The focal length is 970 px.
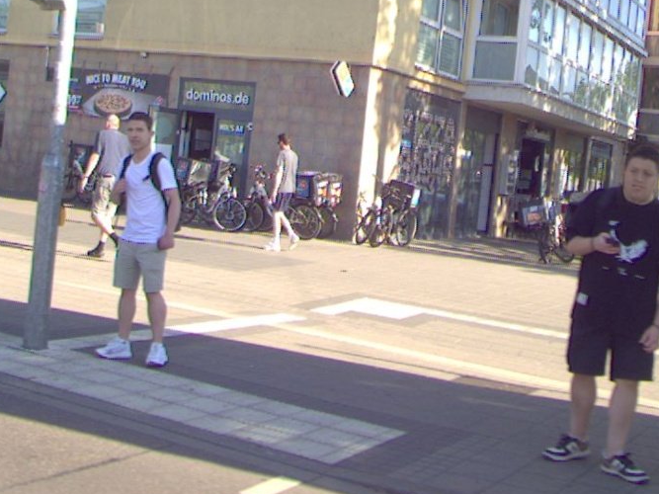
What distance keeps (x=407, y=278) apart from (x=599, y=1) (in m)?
15.0

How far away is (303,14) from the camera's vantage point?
61.9ft

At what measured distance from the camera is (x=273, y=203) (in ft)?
52.2

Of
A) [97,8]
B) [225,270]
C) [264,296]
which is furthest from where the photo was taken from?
[97,8]

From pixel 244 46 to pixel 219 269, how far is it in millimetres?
7459

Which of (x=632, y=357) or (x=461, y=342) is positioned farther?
(x=461, y=342)

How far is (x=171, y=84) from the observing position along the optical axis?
2069 cm

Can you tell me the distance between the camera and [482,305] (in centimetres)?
1216

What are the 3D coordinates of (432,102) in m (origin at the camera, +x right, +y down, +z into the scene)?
(2.26, -3.03, 21.00)

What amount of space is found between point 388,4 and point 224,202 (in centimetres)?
478

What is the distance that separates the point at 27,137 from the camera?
2288 cm

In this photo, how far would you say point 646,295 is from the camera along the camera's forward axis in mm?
5082

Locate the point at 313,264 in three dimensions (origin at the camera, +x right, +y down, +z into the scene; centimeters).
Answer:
(-21, 24, 1493)

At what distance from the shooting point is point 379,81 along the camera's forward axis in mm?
18632

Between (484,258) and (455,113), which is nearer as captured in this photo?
(484,258)

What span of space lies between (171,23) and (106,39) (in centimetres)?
183

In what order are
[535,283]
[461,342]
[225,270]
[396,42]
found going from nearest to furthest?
[461,342] → [225,270] → [535,283] → [396,42]

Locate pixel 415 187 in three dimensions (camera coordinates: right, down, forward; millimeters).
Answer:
(1724, -1149, 19229)

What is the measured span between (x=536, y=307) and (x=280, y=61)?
8.85m

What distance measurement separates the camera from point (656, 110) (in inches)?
1418

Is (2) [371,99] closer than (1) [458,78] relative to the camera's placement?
Yes

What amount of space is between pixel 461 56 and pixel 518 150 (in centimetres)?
485

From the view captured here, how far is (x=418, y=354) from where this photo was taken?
343 inches
